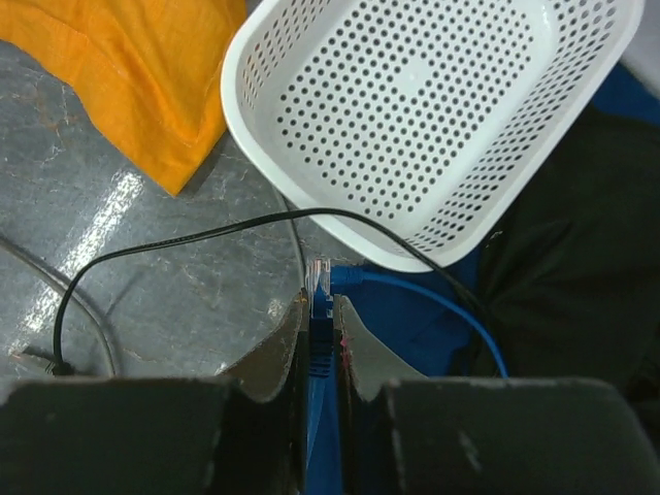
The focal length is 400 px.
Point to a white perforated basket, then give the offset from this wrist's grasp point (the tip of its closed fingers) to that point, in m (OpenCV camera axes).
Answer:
(433, 113), offset (0.106, -0.154, 0.249)

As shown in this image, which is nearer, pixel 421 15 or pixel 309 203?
pixel 309 203

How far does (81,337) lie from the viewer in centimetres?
35.1

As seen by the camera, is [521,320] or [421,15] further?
[421,15]

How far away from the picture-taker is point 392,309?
1.089 ft

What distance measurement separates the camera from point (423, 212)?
15.58 inches

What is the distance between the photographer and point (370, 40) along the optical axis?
1.270 feet

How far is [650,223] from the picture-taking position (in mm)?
297

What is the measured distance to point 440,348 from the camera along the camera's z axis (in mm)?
337

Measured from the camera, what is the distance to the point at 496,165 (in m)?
0.36

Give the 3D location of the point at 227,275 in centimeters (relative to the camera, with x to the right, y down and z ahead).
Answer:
(-9.3, 2.5, 37.2)

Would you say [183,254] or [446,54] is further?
[446,54]

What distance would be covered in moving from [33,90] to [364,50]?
0.968 ft

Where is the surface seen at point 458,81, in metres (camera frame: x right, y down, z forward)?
(0.131, -0.168, 0.403)

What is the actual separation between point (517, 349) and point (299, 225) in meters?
0.22

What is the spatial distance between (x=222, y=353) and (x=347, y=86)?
277 millimetres

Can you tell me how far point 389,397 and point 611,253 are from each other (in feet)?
1.07

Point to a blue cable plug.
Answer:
(322, 315)

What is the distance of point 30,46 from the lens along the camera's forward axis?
0.33 m
